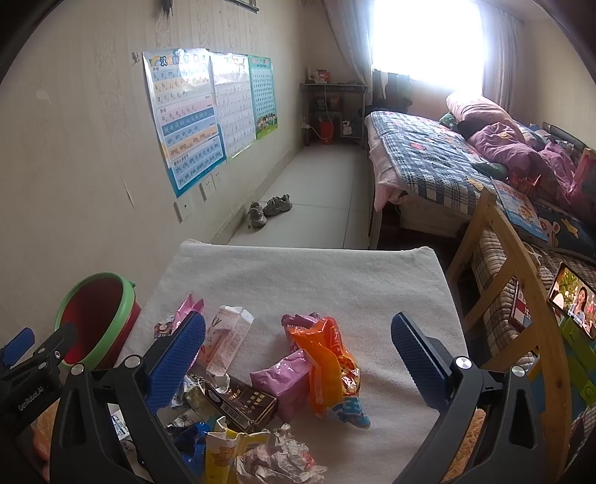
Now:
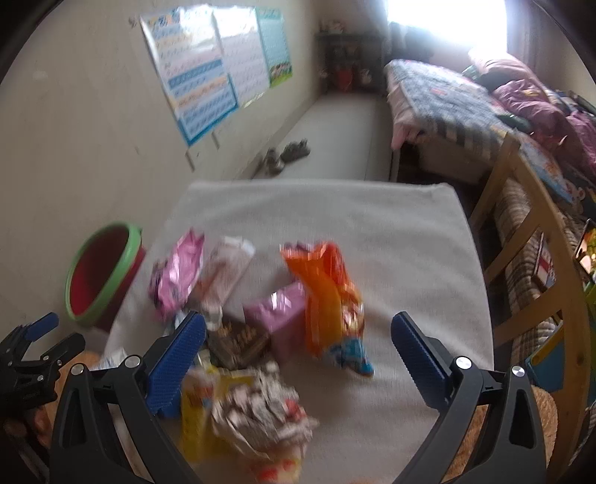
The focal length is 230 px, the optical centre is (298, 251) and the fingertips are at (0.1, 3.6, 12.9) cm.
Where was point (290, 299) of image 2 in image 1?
[294, 367]
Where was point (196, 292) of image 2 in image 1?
[201, 357]
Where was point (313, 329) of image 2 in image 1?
[317, 392]
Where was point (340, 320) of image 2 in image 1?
[341, 384]
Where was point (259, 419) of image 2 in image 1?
[284, 471]
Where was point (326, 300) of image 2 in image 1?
[329, 368]
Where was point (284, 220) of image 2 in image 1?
[279, 288]
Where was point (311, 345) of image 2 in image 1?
[315, 405]
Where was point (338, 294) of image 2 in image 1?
[339, 363]
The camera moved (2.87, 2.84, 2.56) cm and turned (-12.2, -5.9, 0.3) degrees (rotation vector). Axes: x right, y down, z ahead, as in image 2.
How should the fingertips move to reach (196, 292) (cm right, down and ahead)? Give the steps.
In image 1: (201, 357)
Lens distortion: too large to triangulate
Depth by eye: about 25.8 cm
Right of the camera: about -12.4 cm
Down from the camera: about 5.0 cm
Offset = (right, down, depth) - fingertips = (-12.4, 5.0, 25.8) - (0.1, 3.6, 12.9) = (-12.5, 1.4, 12.9) cm
If I closed now, would that point be between the fingertips? no
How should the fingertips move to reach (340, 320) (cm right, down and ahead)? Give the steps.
In image 1: (341, 384)
Lens distortion: too large to triangulate
Depth by eye: about 19.1 cm
Right of the camera: about 3.7 cm
Down from the camera: about 6.1 cm
Offset = (right, down, depth) - fingertips = (3.7, 6.1, 19.1) - (0.1, 3.6, 12.9) = (3.6, 2.5, 6.2) cm
If I closed now, would that point be between the fingertips? no
